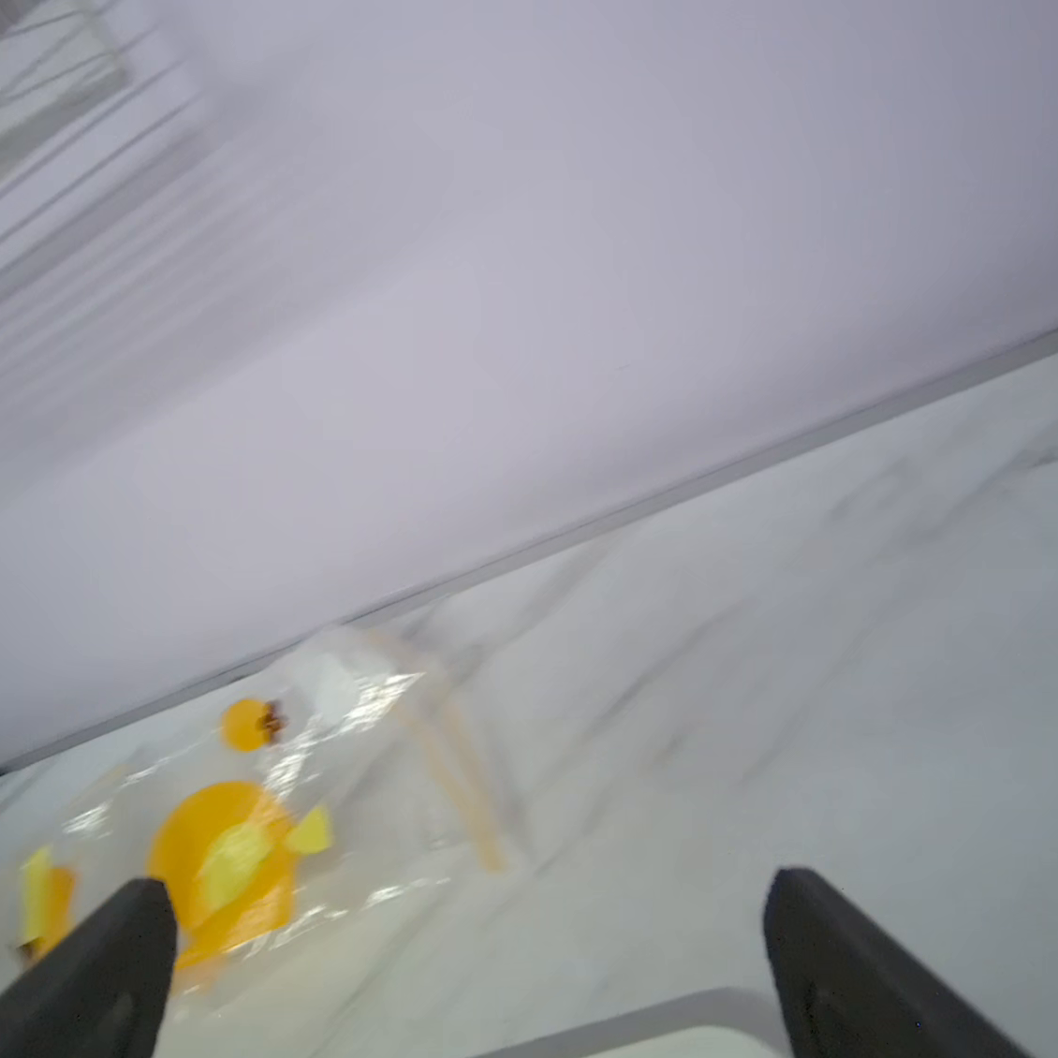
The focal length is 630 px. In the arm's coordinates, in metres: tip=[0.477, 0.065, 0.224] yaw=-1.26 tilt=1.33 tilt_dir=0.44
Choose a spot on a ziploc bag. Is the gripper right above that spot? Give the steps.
Ziploc bag: at (351, 809)
Spot straight below the gripper: below the image
Offset right in the image ≈ -0.175 m
Offset up in the image ≈ 0.142 m
Image right, in the arm's axes = (cos(yaw), sin(yaw)) = (cos(-1.26), sin(-1.26)) = (0.306, -0.952)
Image up, in the arm's axes = (-sin(yaw), cos(yaw)) = (0.952, 0.306)
Move = offset right * image right + offset up * image up = -0.175 * (0.306, -0.952) + 0.142 * (0.952, 0.306) = (0.082, 0.210) m
Target = tip + move = (0.477, 0.065) + (0.082, 0.210) = (0.559, 0.275) m
Distance to move = sqrt(0.082^2 + 0.210^2) = 0.225 m
Lined up (within 0.02 m)? 0.225 >= 0.02, so no
